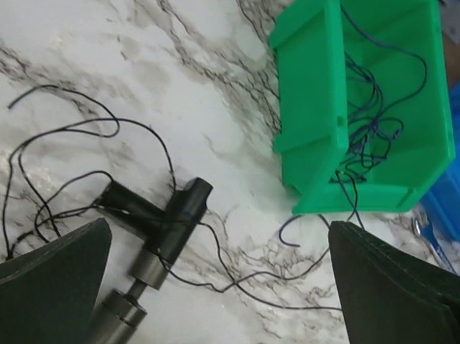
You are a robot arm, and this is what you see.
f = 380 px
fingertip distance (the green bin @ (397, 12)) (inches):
10.7
